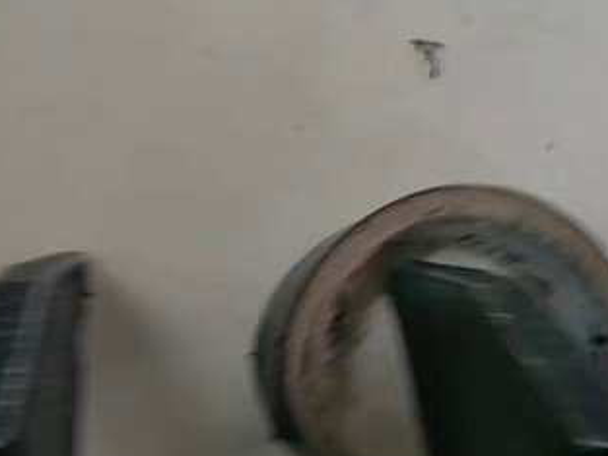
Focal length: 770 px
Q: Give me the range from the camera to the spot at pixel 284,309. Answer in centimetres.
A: 10.8 cm.
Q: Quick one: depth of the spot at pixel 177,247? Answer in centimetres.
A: 11.0 cm.
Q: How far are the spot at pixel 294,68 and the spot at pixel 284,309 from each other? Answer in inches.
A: 1.5 in.
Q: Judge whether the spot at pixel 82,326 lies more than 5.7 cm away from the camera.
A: Yep.
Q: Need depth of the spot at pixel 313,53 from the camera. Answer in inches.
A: 4.7 in.
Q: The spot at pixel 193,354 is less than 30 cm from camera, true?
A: Yep.
